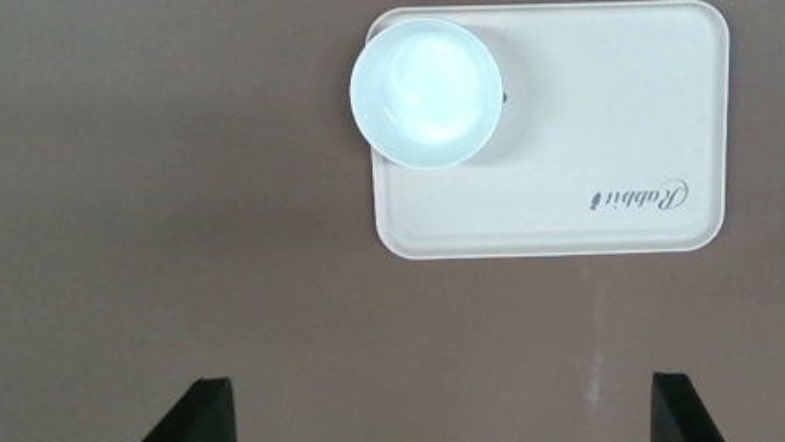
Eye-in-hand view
Operator: Is the gripper going to be short of the white bowl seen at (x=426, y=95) even after moving 0.2 m in the direction it points? Answer yes or no.
Robot: Yes.
Operator: How far to the left or right of where the gripper is pointing is the white bowl in m?
Robot: left: 0.044
